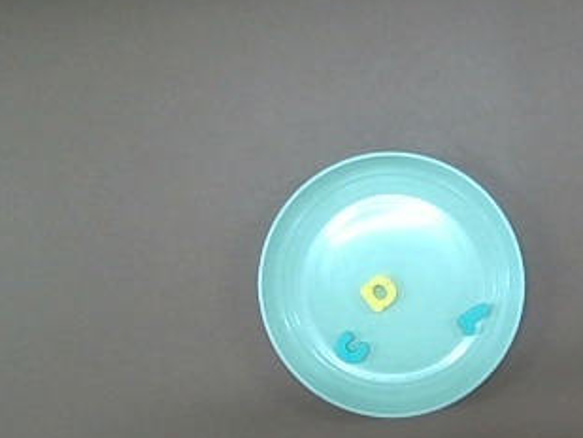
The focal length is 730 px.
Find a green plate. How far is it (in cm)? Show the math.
Pixel: (393, 267)
Endpoints: (259, 285), (523, 285)
Apparent size = 523 − 259 = 264 px
Real size ≈ 19.7 cm
Depth = focal length × real size / apparent size = 730 × 19.7 / 264 = 54.5 cm
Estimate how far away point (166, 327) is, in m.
0.58
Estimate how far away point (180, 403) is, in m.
0.58
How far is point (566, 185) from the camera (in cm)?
56.2
